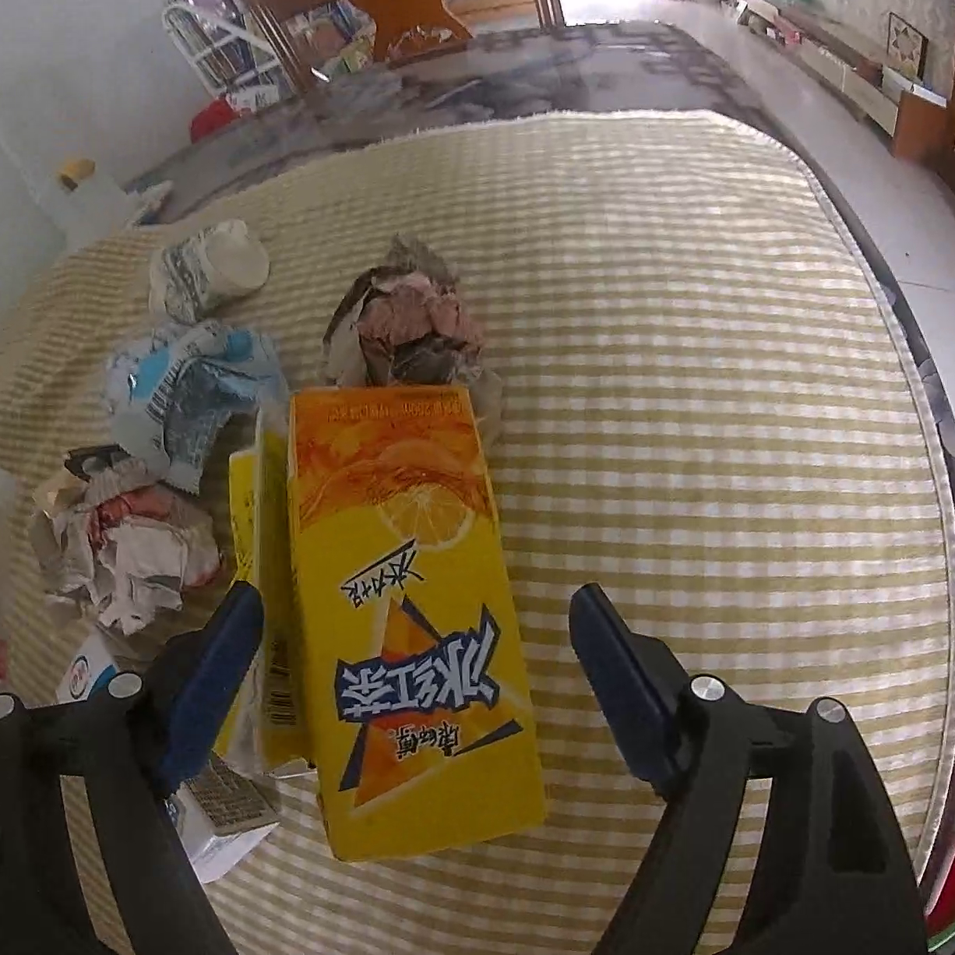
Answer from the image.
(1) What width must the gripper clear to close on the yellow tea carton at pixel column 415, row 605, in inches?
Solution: 2.2 inches
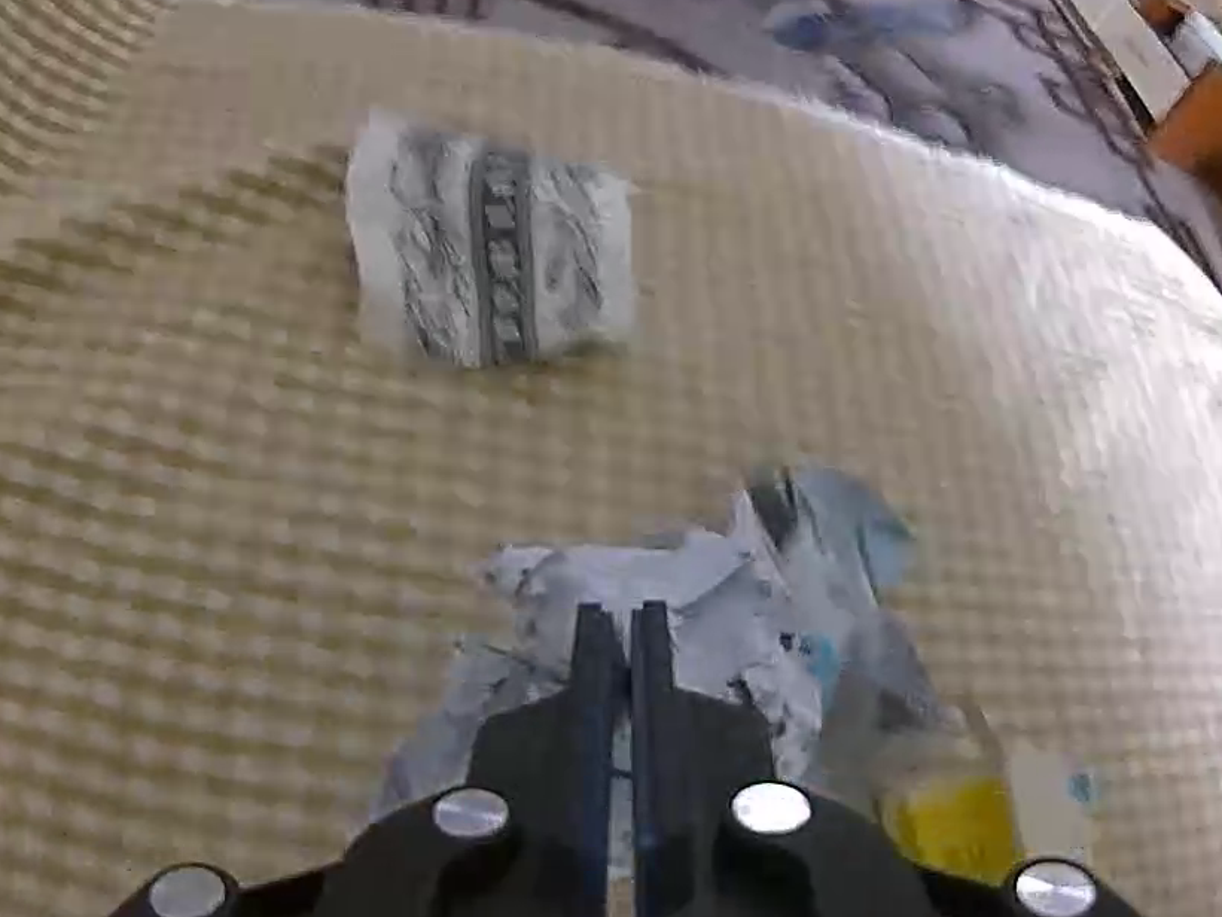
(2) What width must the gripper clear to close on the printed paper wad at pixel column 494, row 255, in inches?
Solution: 3.1 inches
